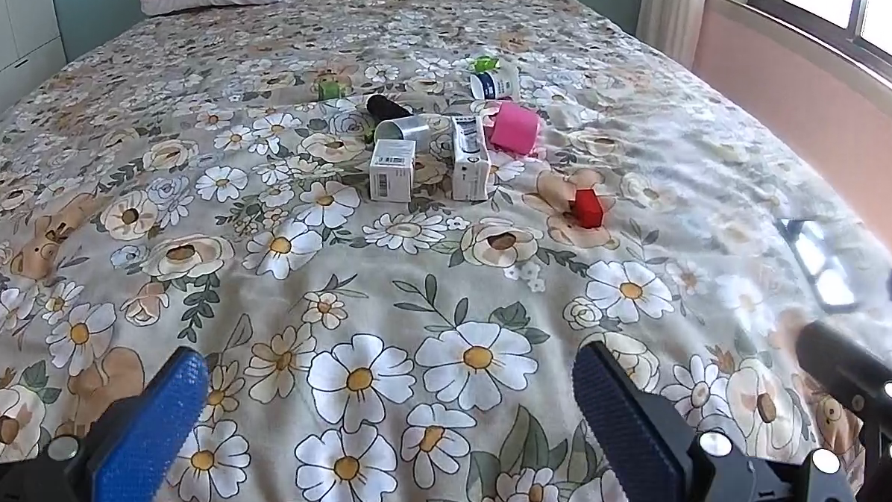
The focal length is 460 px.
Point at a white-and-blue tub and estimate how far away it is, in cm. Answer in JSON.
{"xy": [492, 79], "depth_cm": 65.6}
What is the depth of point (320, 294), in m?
0.357
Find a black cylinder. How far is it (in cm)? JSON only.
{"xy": [386, 107], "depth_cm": 61.3}
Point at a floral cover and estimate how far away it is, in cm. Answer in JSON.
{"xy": [388, 294], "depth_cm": 35.9}
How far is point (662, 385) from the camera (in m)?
0.265
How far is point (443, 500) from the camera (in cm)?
23.3
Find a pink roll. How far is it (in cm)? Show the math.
Location: (512, 129)
Opposite edges: (492, 124), (539, 134)
Size in pixels = √((539 − 492)² + (134 − 124)²) = 48 px
Physical size ≈ 6.1 cm
Distance from the camera = focal length × physical size ÷ size in pixels = 460 × 6.1 ÷ 48 = 58.5 cm
